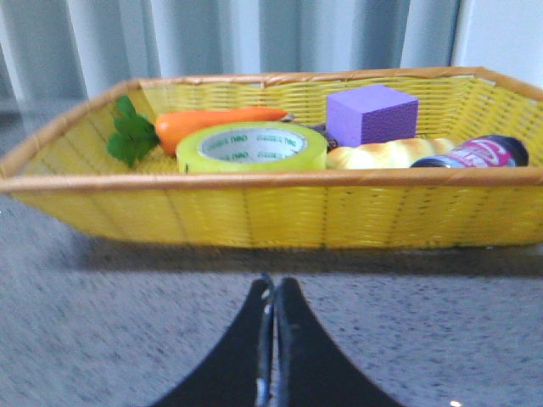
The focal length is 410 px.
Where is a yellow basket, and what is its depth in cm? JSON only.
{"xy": [478, 199], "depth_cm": 22.5}
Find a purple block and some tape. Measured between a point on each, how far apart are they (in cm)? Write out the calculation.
Purple block: at (374, 114), depth: about 36.0 cm
Tape: at (249, 146), depth: about 35.1 cm
Difference across the image: about 11.1 cm
Depth difference = 36.0 - 35.1 = 0.9 cm
Total distance = sqrt(difference across the image^2 + depth difference^2) = sqrt(11.1^2 + 0.9^2) = 11.1 cm
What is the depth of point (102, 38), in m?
0.653
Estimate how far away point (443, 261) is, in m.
0.268
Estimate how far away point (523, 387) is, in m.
0.184
